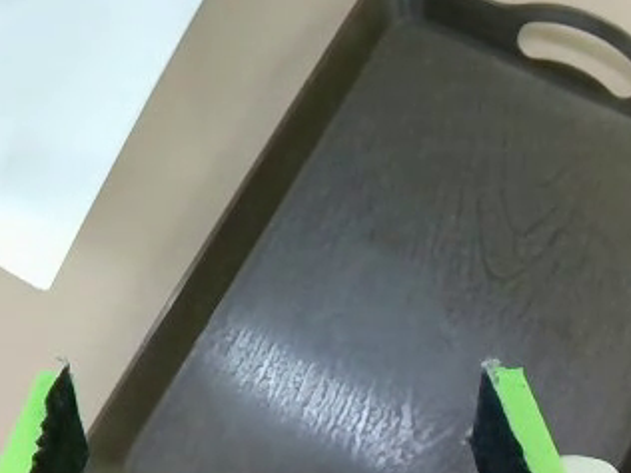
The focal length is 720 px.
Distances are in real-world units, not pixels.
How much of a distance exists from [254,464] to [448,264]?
16.0cm

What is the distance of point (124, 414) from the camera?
40.5 centimetres

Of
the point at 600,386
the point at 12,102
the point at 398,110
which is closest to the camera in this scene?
the point at 600,386

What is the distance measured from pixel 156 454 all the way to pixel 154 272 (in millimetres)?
114

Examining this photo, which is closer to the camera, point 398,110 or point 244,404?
point 244,404

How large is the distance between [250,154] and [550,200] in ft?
0.622

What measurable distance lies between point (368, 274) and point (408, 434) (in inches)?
3.76

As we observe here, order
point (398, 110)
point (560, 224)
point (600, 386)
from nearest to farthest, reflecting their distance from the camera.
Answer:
point (600, 386), point (560, 224), point (398, 110)

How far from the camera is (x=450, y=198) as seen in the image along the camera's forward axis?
16.73 inches

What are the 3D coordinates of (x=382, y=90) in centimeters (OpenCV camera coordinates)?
(4.3, -9.2, 44.9)

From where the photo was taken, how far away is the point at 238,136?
462 mm

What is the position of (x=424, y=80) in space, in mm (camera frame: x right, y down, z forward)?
(70, -98, 447)

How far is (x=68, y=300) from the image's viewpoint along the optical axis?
44.8 cm

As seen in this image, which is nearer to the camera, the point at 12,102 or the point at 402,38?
the point at 402,38

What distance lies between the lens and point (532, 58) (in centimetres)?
43.8

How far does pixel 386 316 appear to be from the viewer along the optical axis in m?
0.411

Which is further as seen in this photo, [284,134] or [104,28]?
[104,28]

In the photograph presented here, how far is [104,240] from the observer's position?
17.95 inches

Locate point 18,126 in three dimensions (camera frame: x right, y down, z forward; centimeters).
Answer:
(-21.6, -7.8, 48.9)

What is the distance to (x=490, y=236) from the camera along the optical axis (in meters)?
0.415

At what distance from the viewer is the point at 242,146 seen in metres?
0.460

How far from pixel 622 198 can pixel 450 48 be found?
146 mm

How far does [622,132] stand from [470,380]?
7.06 inches
